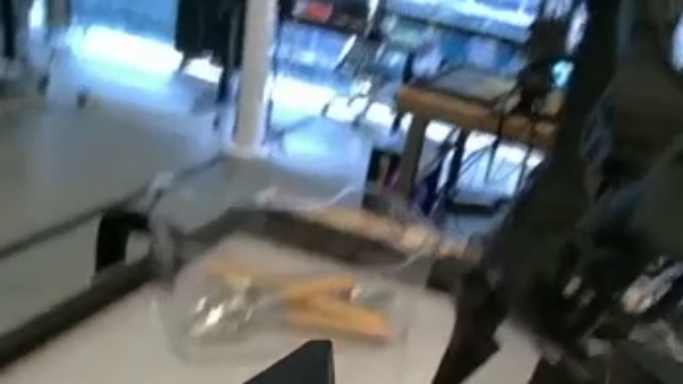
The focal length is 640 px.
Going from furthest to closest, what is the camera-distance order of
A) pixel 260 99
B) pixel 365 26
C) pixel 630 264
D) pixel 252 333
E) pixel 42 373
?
pixel 365 26 > pixel 260 99 > pixel 252 333 > pixel 42 373 > pixel 630 264

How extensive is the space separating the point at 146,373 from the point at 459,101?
63.10 inches

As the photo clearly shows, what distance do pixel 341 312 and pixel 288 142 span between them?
3.29 meters

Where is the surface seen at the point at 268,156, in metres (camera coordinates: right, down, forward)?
(-0.402, -0.192, 3.738)

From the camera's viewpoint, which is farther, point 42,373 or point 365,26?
point 365,26

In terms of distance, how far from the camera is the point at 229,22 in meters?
3.96

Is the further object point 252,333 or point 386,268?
point 386,268

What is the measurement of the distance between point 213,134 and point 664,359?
395.8 centimetres

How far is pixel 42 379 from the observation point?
19.21 inches

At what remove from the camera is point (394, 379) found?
1.813 ft

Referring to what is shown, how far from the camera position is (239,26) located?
388.4 centimetres

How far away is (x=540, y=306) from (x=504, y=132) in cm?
153.4

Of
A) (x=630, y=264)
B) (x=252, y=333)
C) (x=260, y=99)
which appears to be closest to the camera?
(x=630, y=264)

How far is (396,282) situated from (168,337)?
0.789 feet

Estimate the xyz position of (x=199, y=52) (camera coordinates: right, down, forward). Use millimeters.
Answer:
(-895, -886, 4340)

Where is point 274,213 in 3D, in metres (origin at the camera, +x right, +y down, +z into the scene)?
(-0.082, 0.029, 0.821)

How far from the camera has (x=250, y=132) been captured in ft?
12.09

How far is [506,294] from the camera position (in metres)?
0.42

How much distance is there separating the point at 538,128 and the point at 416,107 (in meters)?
0.38

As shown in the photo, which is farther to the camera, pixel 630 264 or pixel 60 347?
pixel 60 347

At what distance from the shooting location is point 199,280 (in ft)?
2.07

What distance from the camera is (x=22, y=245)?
2.37m

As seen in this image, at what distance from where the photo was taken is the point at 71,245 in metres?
2.42
